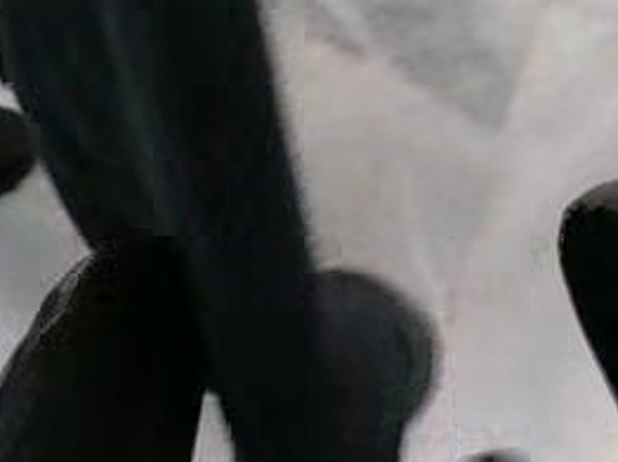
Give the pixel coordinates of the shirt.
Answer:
(137, 116)

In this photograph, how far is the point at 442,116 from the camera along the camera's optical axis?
2.571 ft

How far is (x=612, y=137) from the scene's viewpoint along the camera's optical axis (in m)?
0.79

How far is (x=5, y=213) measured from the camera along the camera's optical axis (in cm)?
73.0

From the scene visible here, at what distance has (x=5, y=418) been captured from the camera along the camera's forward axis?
6.5 centimetres

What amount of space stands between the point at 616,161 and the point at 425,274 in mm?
187

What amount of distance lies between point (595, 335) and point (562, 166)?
0.71 m

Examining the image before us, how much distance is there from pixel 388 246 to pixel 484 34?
20.2 centimetres

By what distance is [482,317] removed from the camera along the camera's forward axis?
739mm

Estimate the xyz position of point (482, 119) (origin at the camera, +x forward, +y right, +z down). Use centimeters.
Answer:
(78.5, 14.2, -9.0)

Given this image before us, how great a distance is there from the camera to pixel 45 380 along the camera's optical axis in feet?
0.22

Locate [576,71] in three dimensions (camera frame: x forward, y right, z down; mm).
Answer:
(802, 223, -131)

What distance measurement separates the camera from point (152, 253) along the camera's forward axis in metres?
0.08

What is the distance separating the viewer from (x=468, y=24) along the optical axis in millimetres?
808
